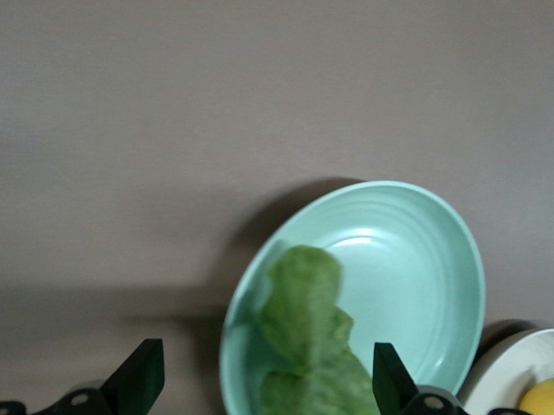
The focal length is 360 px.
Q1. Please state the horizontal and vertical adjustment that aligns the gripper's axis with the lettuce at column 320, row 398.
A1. Right 1.0in / down 0.9in

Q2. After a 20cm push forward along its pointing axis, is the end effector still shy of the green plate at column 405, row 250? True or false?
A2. False

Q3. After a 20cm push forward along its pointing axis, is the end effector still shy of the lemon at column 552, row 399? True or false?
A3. False

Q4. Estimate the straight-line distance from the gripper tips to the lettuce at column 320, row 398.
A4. 1.4in

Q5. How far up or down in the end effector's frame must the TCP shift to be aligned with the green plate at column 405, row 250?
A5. Up 1.4in

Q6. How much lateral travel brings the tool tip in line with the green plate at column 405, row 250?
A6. Right 3.5in

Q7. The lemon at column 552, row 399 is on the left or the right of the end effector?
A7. Right

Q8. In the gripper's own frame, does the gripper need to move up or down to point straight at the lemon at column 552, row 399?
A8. Down

